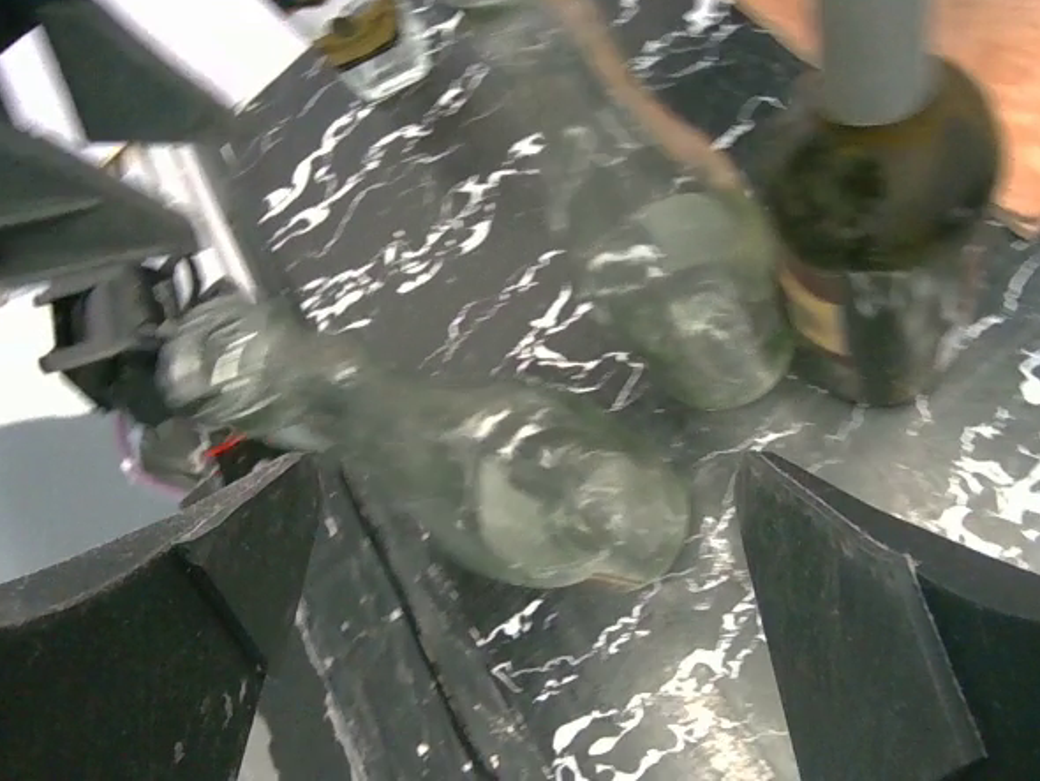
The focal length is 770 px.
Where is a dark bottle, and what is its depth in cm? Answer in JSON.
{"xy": [880, 171], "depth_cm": 21.2}
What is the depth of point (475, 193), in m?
0.539
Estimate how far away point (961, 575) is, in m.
0.081
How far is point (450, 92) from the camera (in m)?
0.578
